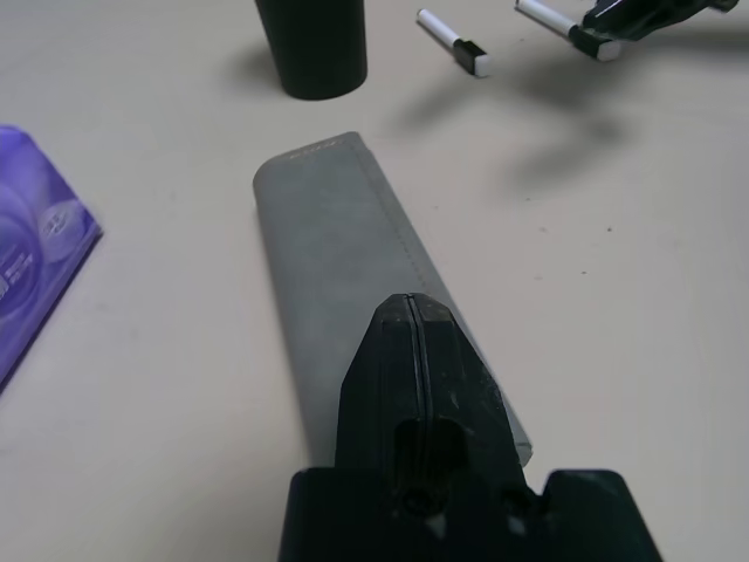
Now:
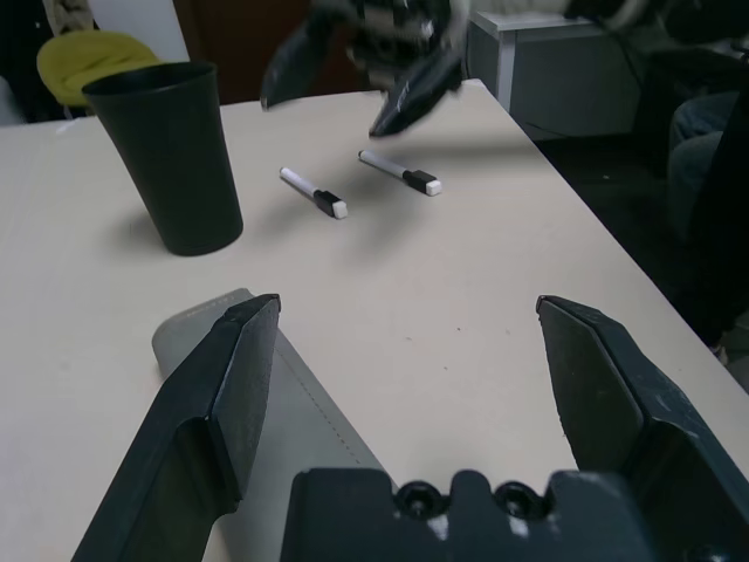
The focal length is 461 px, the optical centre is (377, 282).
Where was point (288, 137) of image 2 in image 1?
out of view
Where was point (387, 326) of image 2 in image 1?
[520, 210]
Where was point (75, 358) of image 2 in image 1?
[180, 190]
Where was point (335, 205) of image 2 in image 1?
[477, 59]
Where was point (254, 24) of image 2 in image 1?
out of view
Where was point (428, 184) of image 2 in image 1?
[602, 46]
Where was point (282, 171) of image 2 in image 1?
[420, 13]
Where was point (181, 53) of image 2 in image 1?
out of view
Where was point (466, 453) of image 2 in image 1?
[593, 379]
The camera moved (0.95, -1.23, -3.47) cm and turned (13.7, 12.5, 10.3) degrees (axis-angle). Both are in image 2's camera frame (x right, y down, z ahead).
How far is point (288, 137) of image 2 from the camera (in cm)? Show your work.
In image 1: out of view, so can't triangulate
Depth ≈ 51.9 cm
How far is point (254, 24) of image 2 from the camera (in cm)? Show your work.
In image 1: out of view, so can't triangulate
Depth ≈ 153.8 cm
